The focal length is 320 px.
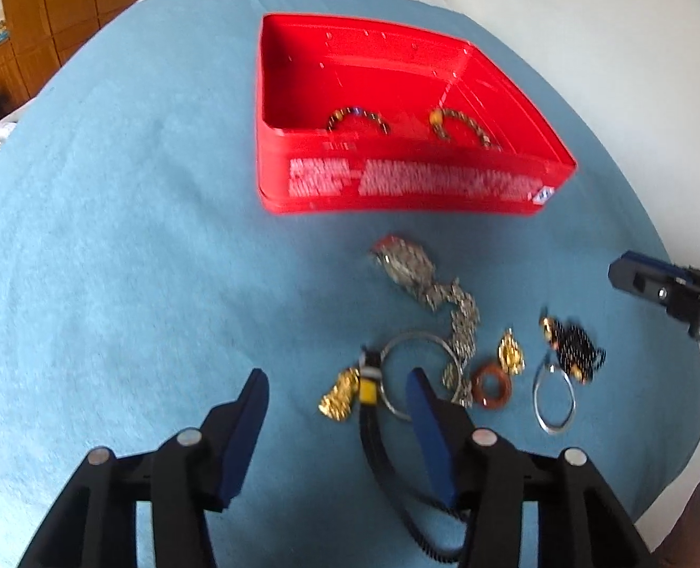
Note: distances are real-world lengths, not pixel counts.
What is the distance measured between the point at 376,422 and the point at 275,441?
51 millimetres

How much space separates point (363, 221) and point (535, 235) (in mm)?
156

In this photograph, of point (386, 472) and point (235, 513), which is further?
point (386, 472)

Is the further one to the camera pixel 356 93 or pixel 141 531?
pixel 356 93

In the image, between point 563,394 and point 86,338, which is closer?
point 86,338

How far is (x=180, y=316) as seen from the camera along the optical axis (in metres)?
0.158

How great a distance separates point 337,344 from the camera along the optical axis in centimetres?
17.0

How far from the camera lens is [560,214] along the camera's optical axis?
0.896ft

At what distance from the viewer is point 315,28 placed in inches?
10.25

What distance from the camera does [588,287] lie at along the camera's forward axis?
237mm

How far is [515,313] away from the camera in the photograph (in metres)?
0.204

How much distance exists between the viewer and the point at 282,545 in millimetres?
116

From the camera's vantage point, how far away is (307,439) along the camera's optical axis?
144 millimetres

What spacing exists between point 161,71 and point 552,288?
1.493 feet

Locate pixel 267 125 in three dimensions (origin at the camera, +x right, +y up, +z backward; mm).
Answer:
(-40, 79, -143)

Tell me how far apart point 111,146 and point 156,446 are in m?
0.243

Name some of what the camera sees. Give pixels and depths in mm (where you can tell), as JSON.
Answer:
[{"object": "black cord", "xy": [379, 457]}, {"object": "metal watch", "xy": [403, 263], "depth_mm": 190}, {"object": "bangle", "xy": [415, 335]}]

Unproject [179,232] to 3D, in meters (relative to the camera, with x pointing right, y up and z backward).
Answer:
(-0.106, 0.033, -0.181)
